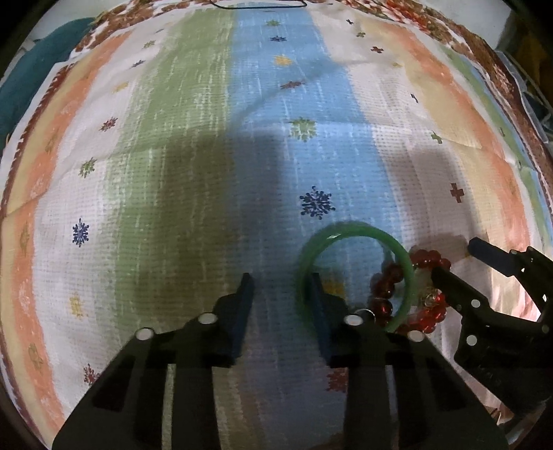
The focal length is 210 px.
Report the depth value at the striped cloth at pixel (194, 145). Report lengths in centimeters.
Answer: 14 centimeters
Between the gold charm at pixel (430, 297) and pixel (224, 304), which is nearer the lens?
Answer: pixel (224, 304)
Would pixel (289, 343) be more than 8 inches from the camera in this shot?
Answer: nope
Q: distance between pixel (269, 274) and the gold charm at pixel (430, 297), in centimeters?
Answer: 12 centimeters
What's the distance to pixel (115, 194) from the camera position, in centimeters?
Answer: 12 centimeters
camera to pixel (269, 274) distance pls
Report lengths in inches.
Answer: 5 inches
